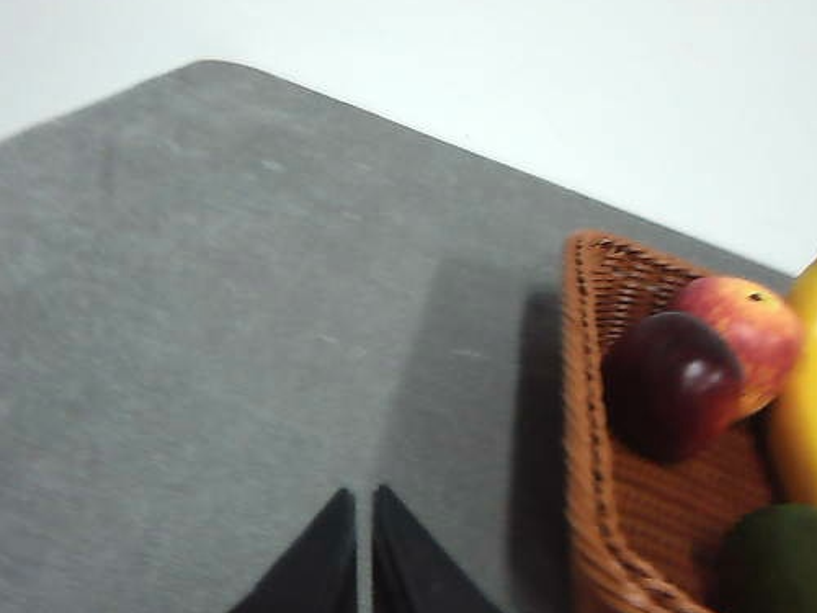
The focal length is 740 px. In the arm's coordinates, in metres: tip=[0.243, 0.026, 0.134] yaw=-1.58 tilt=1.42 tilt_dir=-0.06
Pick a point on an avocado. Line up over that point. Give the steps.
Avocado: at (803, 584)
Where the gripper would land: below the picture
Offset right in the picture ≈ 0.168 m
Offset up in the picture ≈ 0.080 m
Picture right, in the arm's axes = (cos(yaw), sin(yaw)) = (cos(-1.58), sin(-1.58)) = (-0.009, -1.000)
Picture up, in the arm's axes = (-sin(yaw), cos(yaw)) = (1.000, -0.009)
Move = offset right × picture right + offset up × picture up = 0.168 × (-0.009, -1.000) + 0.080 × (1.000, -0.009) = (0.078, -0.169) m
Goal = tip + move = (0.243, 0.026) + (0.078, -0.169) = (0.321, -0.143) m
Distance to move = √(0.078² + (-0.169)²) = 0.186 m
Lined up before the move (within 0.02 m)? 0.186 ≥ 0.02, so no
